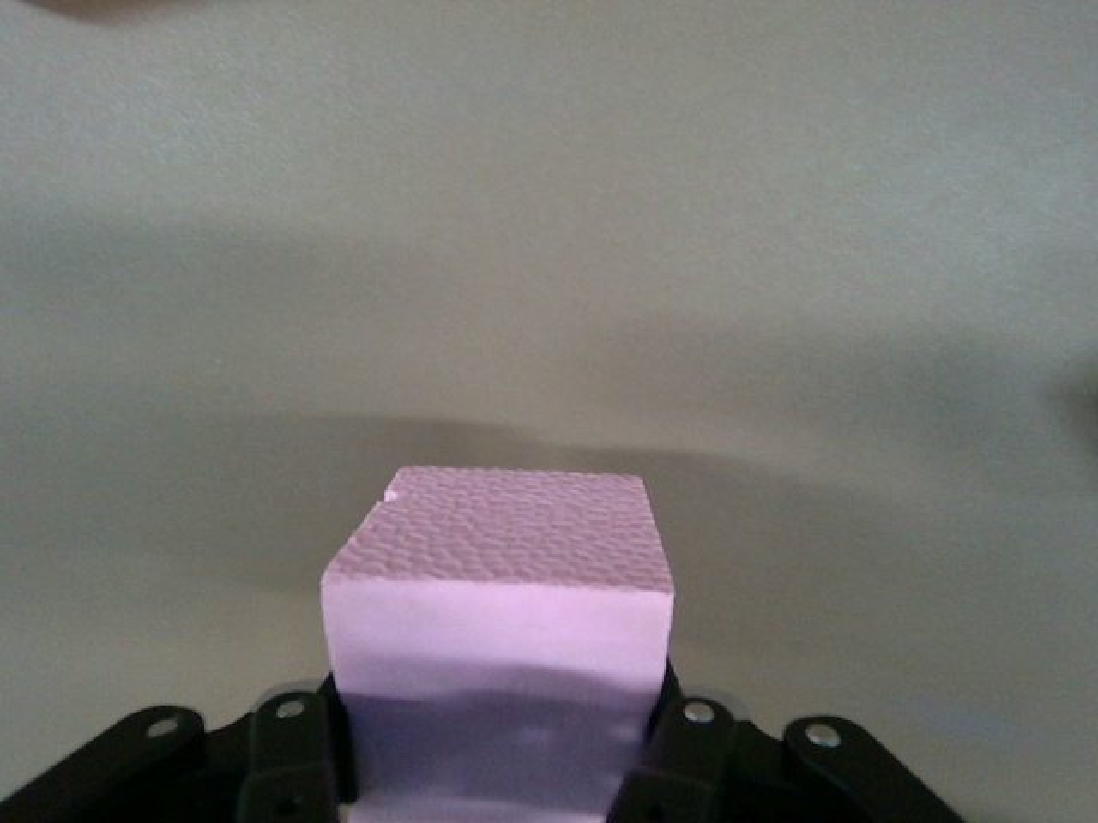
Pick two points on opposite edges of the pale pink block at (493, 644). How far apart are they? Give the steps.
Actual size ≈ 5.8 cm
Edges: (328, 644), (666, 644)
Size in pixels = 666 - 328 = 338 px
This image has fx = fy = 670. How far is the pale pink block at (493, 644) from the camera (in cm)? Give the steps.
Depth = focal length · actual size / size in pixels = 670 · 5.8 / 338 = 11.5 cm
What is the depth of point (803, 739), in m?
0.106
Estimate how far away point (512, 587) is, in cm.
10.9
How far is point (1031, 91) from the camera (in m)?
0.201
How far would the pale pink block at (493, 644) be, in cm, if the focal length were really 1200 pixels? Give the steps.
Depth = focal length · actual size / size in pixels = 1200 · 5.8 / 338 = 20.6 cm
